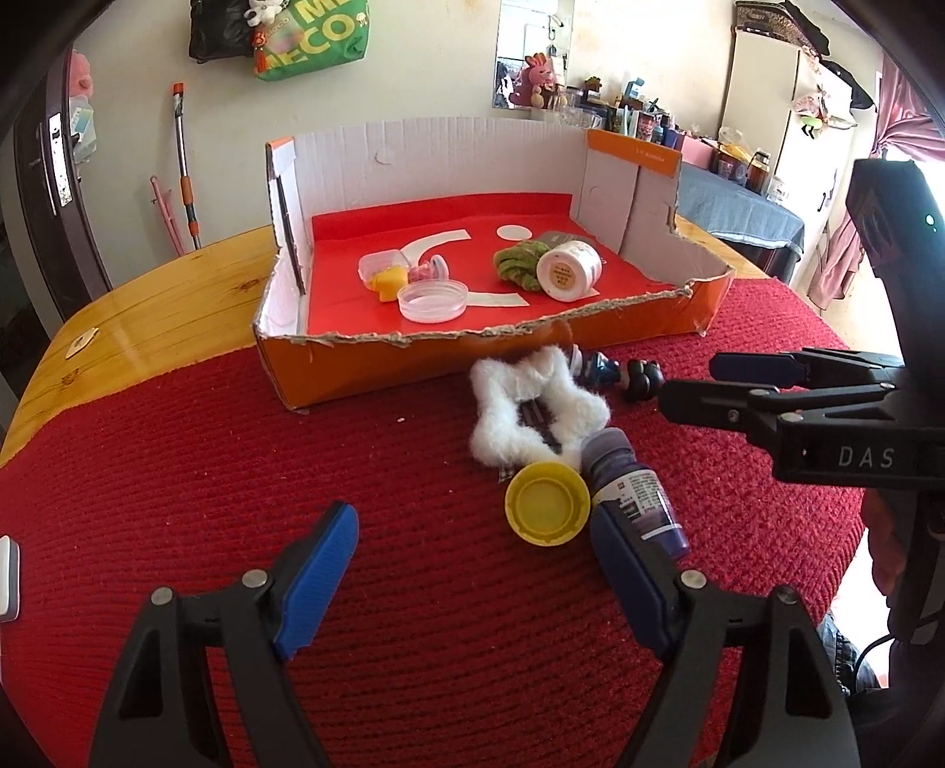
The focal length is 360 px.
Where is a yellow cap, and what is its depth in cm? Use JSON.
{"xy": [546, 500], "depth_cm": 12.9}
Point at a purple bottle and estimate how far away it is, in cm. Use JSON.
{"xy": [612, 470], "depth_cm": 12.6}
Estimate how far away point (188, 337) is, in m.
0.209
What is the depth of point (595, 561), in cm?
12.2
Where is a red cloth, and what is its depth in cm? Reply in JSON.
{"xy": [464, 644], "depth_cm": 10.2}
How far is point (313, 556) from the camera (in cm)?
7.9
